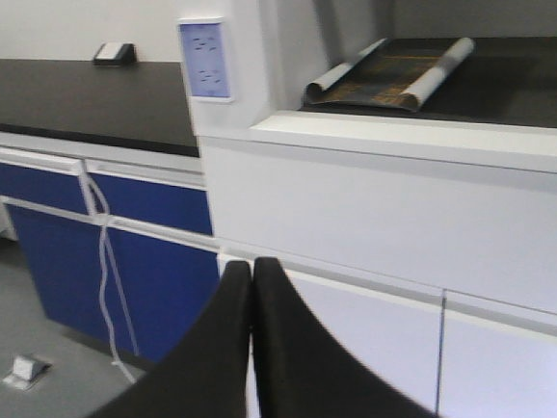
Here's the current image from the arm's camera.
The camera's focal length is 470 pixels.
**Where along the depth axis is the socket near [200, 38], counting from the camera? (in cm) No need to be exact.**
around 62 cm

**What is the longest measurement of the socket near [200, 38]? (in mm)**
around 104 mm

